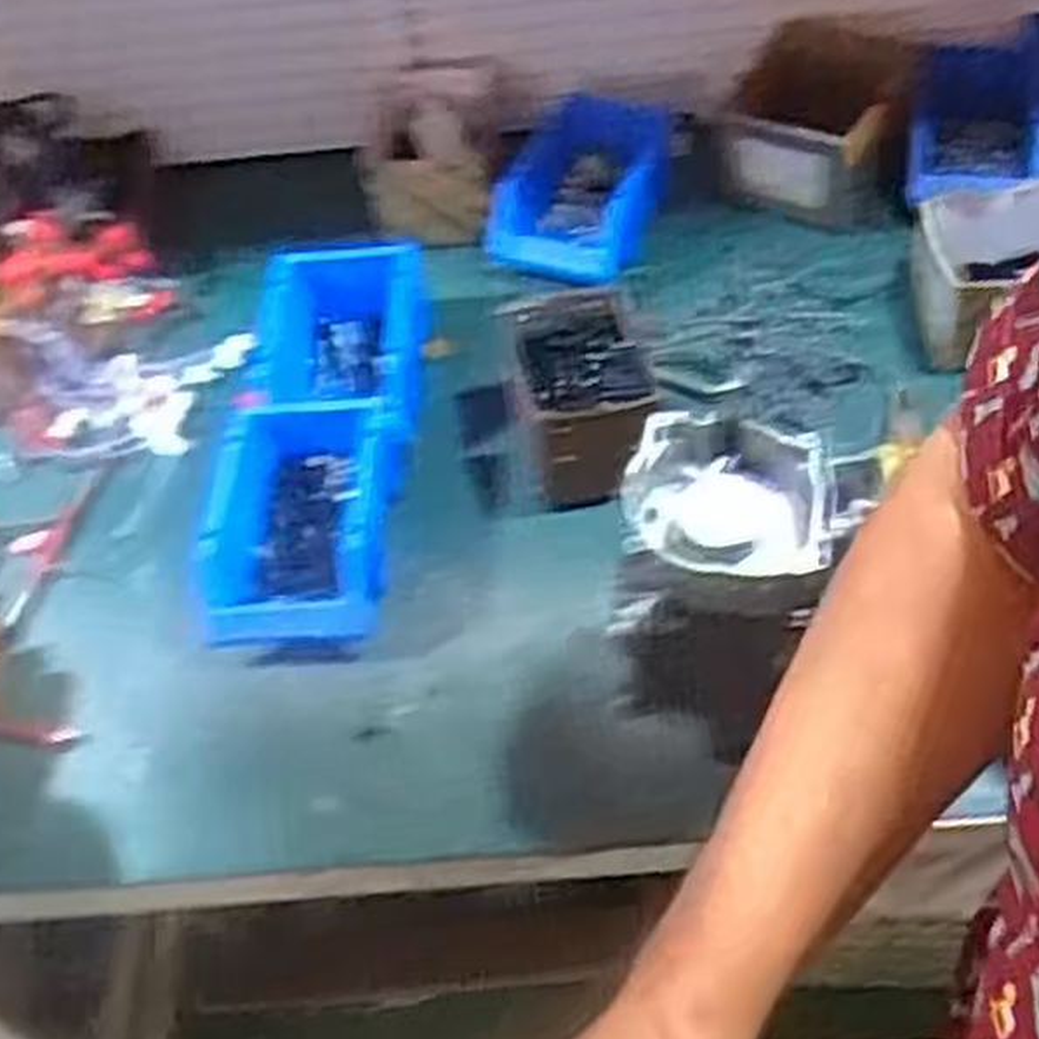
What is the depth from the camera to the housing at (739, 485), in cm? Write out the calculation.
Edge pixels: (619, 495), (831, 495)
Physical size parallel to the image plane: about 12.2 cm
Size in the image = 831 - 619 = 212 px
Focal length: about 1300 px
Depth = focal length * physical size / size in the image = 1300 * 12.2 / 212 = 74.8 cm
